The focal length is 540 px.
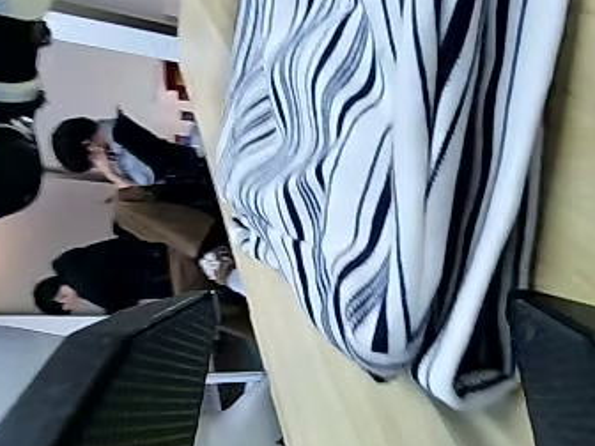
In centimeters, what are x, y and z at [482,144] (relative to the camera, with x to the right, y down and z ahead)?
(3.4, -1.5, 9.8)

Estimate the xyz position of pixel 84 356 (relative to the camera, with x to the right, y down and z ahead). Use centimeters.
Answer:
(-2.6, 1.7, 7.0)

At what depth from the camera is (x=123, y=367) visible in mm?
68

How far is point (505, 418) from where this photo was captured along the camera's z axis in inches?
3.78

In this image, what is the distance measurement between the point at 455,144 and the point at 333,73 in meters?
0.076

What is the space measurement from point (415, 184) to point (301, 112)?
9.8 cm

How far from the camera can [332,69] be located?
16.6 cm

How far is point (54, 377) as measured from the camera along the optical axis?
6.7cm

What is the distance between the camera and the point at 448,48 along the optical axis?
3.74 inches

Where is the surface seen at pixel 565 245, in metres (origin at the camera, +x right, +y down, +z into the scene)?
(0.046, 0.004, 0.087)

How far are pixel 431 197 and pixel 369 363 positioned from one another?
41mm

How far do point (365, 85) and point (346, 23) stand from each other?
2.9cm

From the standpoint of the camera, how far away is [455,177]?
97 millimetres

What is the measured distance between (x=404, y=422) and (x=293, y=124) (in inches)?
4.37

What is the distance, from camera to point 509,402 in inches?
3.73

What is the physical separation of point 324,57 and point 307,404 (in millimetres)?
138

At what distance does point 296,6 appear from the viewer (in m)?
0.202

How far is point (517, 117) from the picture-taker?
0.090 metres
